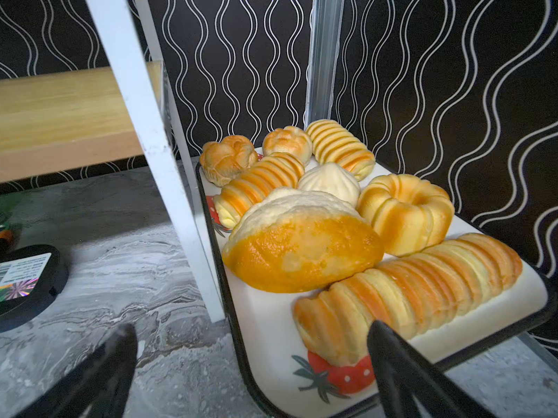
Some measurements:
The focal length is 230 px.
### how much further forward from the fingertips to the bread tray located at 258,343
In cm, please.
5 centimeters

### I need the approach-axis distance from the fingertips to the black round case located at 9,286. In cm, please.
10 centimeters

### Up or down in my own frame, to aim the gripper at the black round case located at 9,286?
down

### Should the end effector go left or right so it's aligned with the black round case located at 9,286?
left

